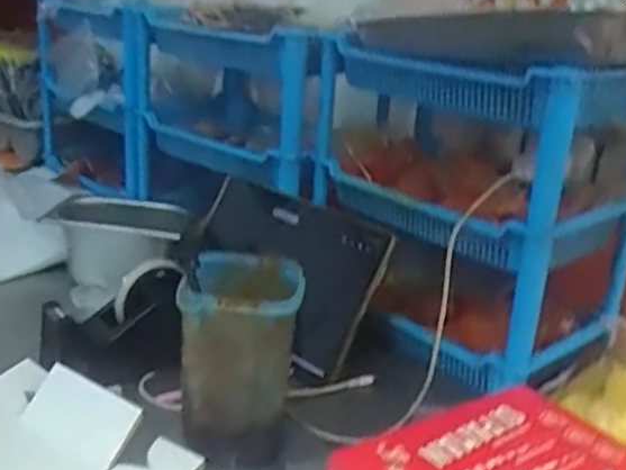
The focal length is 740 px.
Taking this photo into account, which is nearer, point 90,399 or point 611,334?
point 90,399

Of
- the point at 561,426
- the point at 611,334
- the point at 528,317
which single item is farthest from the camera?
the point at 611,334

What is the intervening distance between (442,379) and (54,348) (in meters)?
0.36

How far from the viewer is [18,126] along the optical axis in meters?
1.30

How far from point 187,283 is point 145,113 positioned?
0.48 metres

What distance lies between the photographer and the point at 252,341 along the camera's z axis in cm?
56.2

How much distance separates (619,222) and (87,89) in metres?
0.74

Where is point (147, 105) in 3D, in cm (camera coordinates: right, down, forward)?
(-22.6, -17.8, 99.7)

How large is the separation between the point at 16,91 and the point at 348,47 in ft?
2.71

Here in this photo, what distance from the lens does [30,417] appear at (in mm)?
609

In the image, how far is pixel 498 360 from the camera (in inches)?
27.61

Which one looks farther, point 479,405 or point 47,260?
point 47,260

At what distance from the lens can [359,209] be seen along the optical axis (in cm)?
80.9

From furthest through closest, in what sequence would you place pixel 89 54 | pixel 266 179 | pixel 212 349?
pixel 89 54, pixel 266 179, pixel 212 349

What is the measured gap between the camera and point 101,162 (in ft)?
4.03

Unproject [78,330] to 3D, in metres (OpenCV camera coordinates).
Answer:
(-0.215, 0.087, 0.665)

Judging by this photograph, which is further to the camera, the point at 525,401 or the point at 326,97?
the point at 326,97

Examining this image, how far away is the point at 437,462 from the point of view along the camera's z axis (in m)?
0.46

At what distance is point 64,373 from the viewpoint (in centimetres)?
63.2

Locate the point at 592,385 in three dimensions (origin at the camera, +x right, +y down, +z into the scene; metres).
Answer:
(0.256, 0.137, 0.696)

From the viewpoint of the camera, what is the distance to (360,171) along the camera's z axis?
817 mm

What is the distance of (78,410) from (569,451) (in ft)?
1.23

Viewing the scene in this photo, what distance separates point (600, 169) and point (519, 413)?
0.37 m
